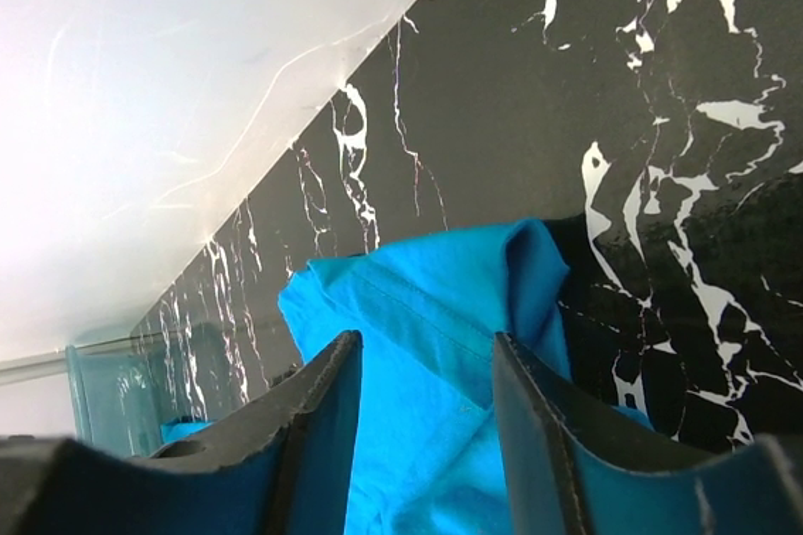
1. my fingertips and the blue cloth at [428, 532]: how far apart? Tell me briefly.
7.2 centimetres away.
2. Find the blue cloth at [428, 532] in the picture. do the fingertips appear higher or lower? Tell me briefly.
In the picture, the fingertips appear higher than the blue cloth at [428, 532].
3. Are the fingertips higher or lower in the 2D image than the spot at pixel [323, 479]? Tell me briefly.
The fingertips are higher in the 2D image.
